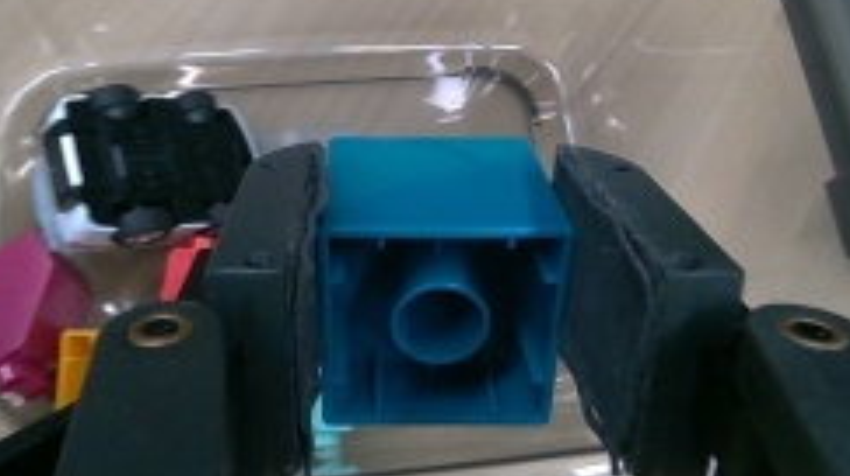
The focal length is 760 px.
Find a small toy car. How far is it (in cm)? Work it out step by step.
Location: (145, 162)
Edges: (139, 91), (146, 245)
Size in the image = sqrt((146 - 139)**2 + (245 - 91)**2) = 154 px
Physical size ~ 4.4 cm
Depth = focal length * physical size / size in the image = 760 * 4.4 / 154 = 21.7 cm
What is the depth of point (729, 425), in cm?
7.3
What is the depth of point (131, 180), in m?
0.20
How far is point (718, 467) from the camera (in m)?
0.07
